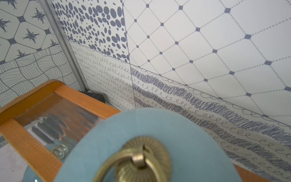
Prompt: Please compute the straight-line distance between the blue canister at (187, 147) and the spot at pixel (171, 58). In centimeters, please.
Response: 22.4

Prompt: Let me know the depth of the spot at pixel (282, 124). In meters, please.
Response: 0.197

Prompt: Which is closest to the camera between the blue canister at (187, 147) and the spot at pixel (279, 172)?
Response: blue canister at (187, 147)

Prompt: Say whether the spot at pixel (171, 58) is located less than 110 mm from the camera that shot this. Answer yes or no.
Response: No.

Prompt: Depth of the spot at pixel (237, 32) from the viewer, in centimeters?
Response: 16.8

